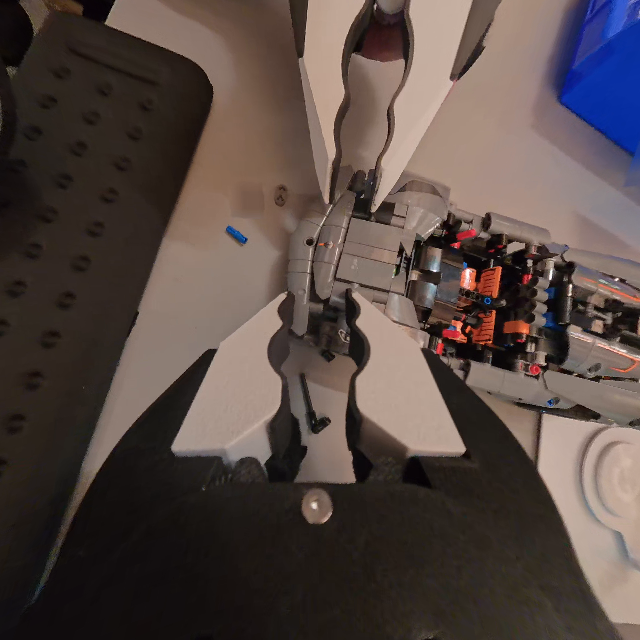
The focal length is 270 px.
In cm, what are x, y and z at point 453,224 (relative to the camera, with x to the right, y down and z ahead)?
(9.2, -6.5, 18.4)

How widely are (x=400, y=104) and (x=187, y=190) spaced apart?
145 mm

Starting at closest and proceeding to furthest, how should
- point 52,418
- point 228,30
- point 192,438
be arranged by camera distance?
point 192,438, point 52,418, point 228,30

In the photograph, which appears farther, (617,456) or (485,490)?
(617,456)

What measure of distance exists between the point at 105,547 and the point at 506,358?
217 millimetres

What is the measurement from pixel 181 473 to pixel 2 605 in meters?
0.18

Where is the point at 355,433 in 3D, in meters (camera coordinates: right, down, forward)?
(0.010, 0.032, 0.075)

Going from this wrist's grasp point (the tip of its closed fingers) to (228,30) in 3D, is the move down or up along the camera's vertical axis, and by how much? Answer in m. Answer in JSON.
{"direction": "up", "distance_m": 0.209}

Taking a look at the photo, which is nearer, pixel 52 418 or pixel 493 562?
pixel 493 562

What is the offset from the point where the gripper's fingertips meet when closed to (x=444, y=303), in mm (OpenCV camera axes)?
(79, 4, 20)

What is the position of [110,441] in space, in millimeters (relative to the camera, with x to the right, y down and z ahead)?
(-125, 73, 160)

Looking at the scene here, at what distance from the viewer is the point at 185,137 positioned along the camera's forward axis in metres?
0.18

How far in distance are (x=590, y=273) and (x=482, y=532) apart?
0.657 ft

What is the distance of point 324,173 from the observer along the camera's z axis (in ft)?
0.48

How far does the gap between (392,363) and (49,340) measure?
175 mm

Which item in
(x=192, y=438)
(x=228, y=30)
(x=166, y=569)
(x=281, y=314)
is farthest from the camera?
(x=228, y=30)

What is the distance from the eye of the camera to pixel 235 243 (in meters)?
0.19

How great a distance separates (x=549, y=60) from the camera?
286mm

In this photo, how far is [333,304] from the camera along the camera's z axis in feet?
0.51

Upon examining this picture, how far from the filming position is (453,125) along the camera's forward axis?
0.25 m

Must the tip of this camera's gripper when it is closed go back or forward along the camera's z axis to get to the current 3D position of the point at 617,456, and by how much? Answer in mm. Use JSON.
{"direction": "forward", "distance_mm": 79}

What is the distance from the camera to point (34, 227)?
146 millimetres

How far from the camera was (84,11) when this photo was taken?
7.87 inches

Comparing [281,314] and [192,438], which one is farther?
[281,314]

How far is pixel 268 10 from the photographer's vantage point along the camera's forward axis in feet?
0.71

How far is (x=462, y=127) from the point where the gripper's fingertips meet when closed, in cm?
23.2

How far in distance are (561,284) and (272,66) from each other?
266 mm
